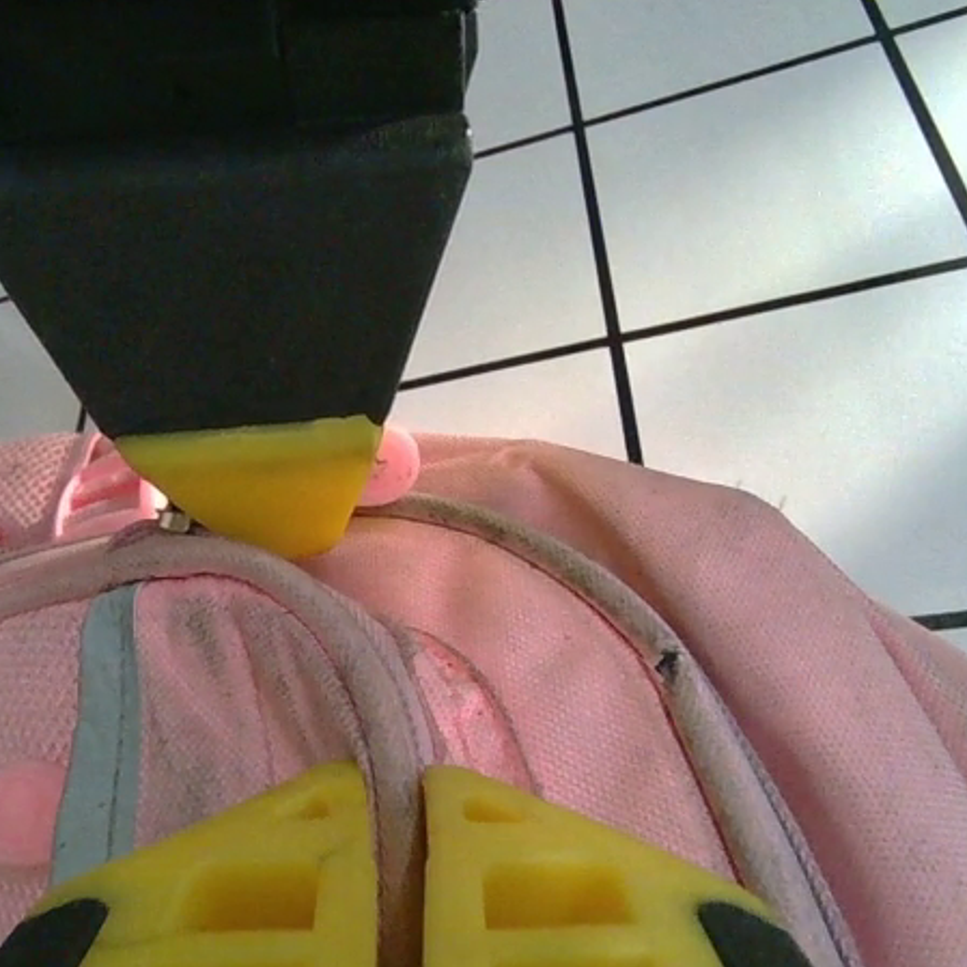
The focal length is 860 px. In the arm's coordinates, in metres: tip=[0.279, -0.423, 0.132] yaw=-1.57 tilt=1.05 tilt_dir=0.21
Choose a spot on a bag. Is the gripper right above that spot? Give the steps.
Bag: at (50, 679)
Spot straight below the gripper: (577, 920)
Offset right in the picture ≈ -0.057 m
Offset up in the picture ≈ 0.025 m
Picture right, in the arm's axes = (cos(yaw), sin(yaw)) = (cos(-1.57), sin(-1.57)) = (0.001, -1.000)
Picture up, in the arm's axes = (-sin(yaw), cos(yaw)) = (1.000, 0.001)
Move = offset right * picture right + offset up * picture up = -0.057 * (0.001, -1.000) + 0.025 * (1.000, 0.001) = (0.025, 0.057) m
Target = tip + move = (0.279, -0.423) + (0.025, 0.057) = (0.304, -0.366) m
Length of the move = sqrt(0.025^2 + 0.057^2) = 0.062 m
Lined up (within 0.02 m)? 0.062 >= 0.02, so no
